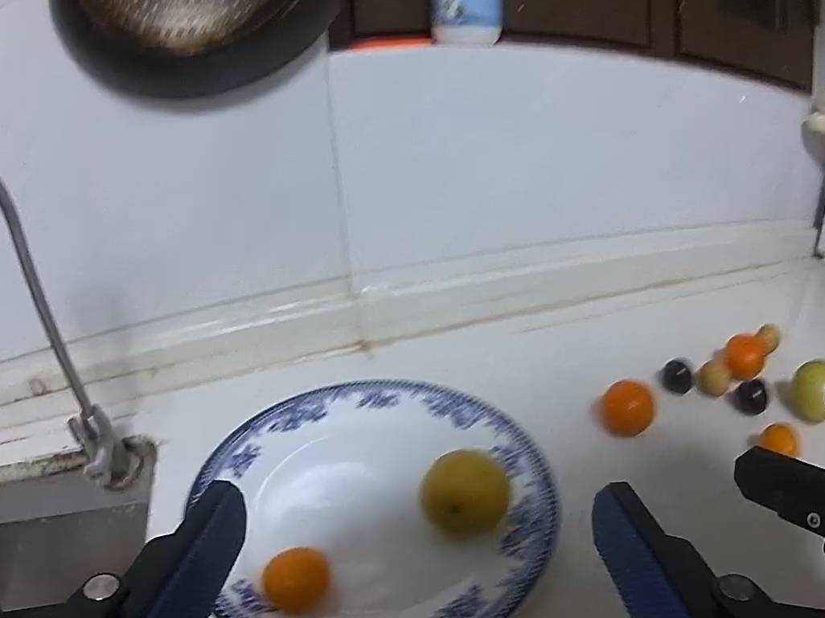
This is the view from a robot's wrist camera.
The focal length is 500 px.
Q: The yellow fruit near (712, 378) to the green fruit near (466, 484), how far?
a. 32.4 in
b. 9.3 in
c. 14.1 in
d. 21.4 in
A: b
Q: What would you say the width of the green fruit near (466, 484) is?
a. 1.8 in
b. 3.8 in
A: a
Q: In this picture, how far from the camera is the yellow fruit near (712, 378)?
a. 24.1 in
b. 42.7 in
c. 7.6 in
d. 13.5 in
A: d
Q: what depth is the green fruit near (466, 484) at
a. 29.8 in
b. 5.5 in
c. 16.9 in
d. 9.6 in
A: d
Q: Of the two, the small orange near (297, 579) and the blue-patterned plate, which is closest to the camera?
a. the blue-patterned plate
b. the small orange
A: b
